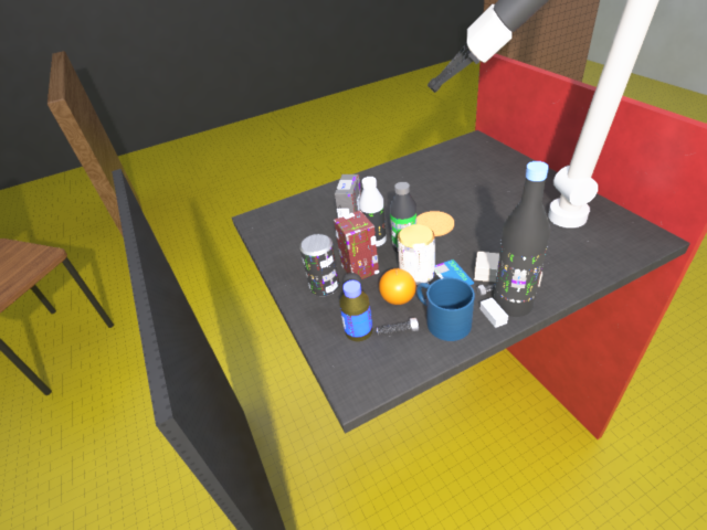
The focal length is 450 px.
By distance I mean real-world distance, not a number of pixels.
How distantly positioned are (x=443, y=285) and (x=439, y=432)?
3.028 ft

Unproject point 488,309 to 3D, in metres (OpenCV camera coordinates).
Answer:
(0.256, 0.085, 0.852)

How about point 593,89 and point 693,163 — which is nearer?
point 693,163

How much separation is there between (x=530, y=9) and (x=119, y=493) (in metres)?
1.802

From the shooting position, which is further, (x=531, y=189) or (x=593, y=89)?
(x=593, y=89)

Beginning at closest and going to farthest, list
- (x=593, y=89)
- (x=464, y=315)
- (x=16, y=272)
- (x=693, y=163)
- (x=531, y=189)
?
(x=531, y=189), (x=464, y=315), (x=693, y=163), (x=593, y=89), (x=16, y=272)

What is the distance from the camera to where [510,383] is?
169.0cm

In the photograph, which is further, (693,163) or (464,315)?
(693,163)

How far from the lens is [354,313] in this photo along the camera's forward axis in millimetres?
802

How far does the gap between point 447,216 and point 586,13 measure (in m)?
1.940

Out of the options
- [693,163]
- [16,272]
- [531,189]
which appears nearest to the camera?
[531,189]

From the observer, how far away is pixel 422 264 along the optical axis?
0.908m

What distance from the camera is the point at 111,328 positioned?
7.036 ft

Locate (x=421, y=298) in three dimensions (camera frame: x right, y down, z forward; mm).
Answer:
(133, 66, 879)

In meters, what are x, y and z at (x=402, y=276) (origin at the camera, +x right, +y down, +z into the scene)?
(0.096, 0.023, 0.878)

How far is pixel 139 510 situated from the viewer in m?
1.489

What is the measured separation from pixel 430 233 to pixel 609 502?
109.2 cm

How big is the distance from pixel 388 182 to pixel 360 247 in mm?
404

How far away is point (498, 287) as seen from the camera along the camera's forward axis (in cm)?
84.3

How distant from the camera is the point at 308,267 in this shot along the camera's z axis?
2.969ft

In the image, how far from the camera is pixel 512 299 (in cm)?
83.2

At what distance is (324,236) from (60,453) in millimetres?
1497

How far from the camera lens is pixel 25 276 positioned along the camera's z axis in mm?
1757
